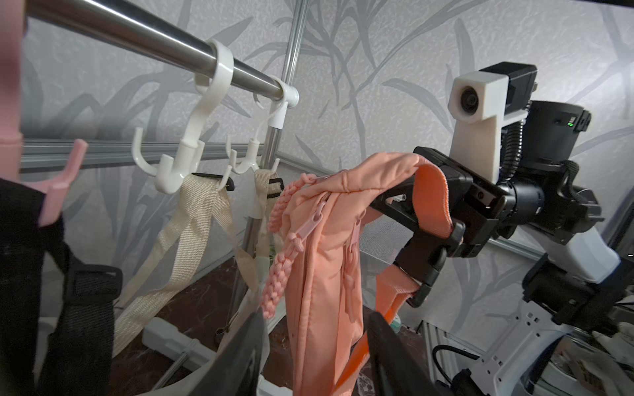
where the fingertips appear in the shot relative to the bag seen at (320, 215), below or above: below
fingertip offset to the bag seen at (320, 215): right: 3 mm, then up: 6 mm, then forward: 74 mm
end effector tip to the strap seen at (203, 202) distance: 168 mm
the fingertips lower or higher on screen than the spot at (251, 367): higher
